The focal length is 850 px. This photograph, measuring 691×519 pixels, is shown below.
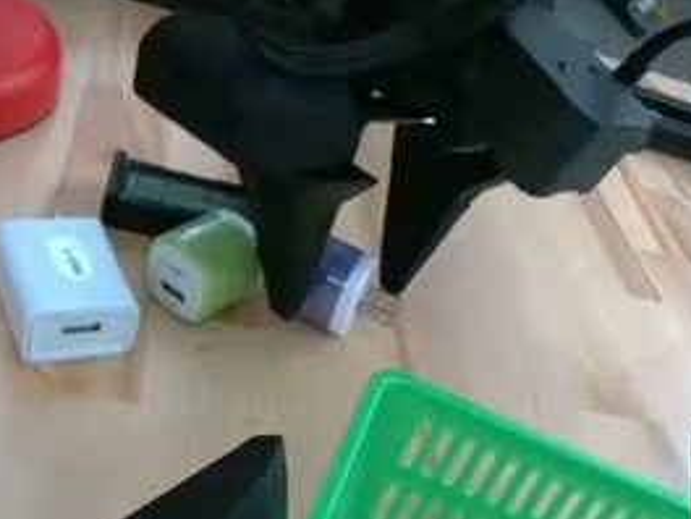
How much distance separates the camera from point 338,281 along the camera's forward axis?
32.6 cm

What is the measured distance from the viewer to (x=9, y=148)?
0.38 m

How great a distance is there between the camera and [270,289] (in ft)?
1.05

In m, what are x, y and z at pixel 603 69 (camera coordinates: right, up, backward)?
(0.086, 0.063, -0.284)

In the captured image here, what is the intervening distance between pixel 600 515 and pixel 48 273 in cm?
18.9

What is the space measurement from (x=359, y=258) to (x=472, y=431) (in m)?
0.11

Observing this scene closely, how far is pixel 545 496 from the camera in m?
0.24

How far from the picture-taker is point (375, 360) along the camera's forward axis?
335mm

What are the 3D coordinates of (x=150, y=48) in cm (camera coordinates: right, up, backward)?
(-5.6, 6.0, -25.9)

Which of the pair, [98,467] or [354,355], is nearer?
[98,467]

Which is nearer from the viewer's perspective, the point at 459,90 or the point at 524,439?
the point at 524,439

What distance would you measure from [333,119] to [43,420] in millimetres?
127

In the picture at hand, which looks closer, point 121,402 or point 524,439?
point 524,439

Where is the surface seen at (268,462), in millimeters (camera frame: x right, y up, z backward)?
(-9, -23, -96)

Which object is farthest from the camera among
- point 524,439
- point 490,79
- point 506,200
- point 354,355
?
point 506,200

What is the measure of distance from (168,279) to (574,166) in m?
0.15

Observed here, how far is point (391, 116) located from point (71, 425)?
0.14 m

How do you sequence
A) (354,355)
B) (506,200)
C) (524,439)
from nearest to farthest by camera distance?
(524,439) < (354,355) < (506,200)

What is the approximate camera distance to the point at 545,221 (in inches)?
18.90

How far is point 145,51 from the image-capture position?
0.855 ft

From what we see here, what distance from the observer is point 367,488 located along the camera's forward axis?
0.25 metres

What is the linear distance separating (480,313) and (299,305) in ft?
0.33

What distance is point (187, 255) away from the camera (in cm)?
31.1
